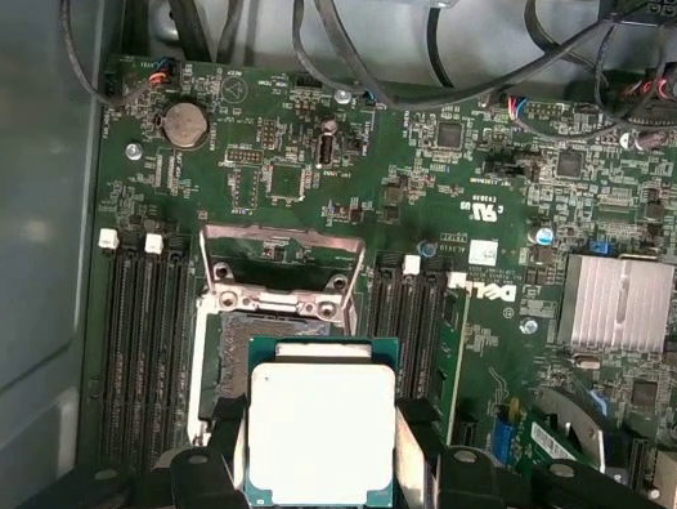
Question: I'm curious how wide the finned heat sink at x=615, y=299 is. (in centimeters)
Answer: Somewhere near 5 cm.

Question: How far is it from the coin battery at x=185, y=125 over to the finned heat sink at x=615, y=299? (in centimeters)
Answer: Estimated: 22 cm.

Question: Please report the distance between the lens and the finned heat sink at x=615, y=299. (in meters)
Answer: The camera is 0.24 m from the finned heat sink at x=615, y=299.

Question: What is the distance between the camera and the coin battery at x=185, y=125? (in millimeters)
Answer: I'd say 235 mm.

